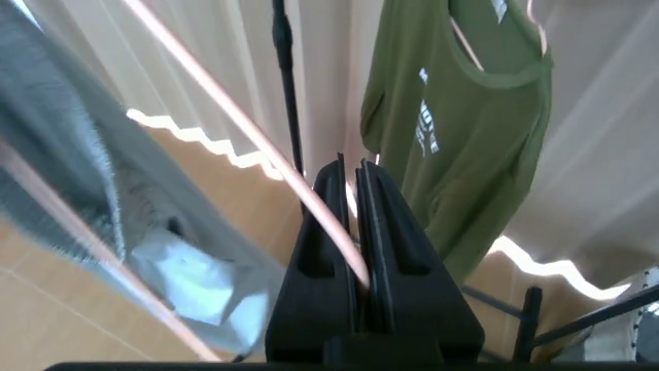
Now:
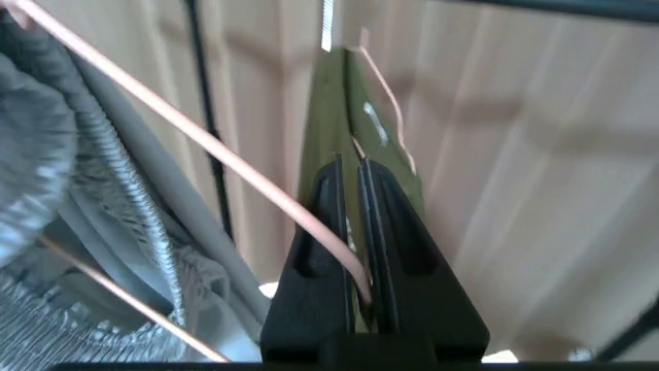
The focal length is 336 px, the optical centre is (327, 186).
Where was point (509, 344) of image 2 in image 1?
[570, 254]
